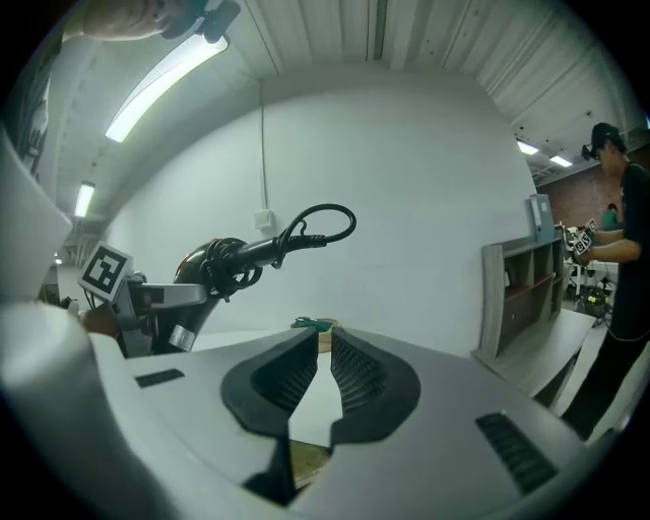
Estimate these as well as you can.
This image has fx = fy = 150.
[request] How far away does the point at (373,225) sit from the point where this was shot?
(A) 91.2 inches
(B) 50.2 inches
(C) 27.6 inches
[reply] C
[request] How far away does the point at (258,138) sit from the point where this was shot?
(A) 30.8 inches
(B) 15.9 inches
[reply] A
[request] How far away does the point at (322,265) sit from the point where this was shot?
(A) 28.7 inches
(B) 16.1 inches
(C) 9.1 inches
[reply] A
[request] How far away does the point at (300,132) sit from the point where this was shot?
(A) 120.8 inches
(B) 244.4 inches
(C) 29.5 inches
(D) 59.7 inches
[reply] C
[request] How far away does the point at (364,210) sit from the point where this was shot?
(A) 61.2 inches
(B) 27.8 inches
(C) 134.7 inches
[reply] B
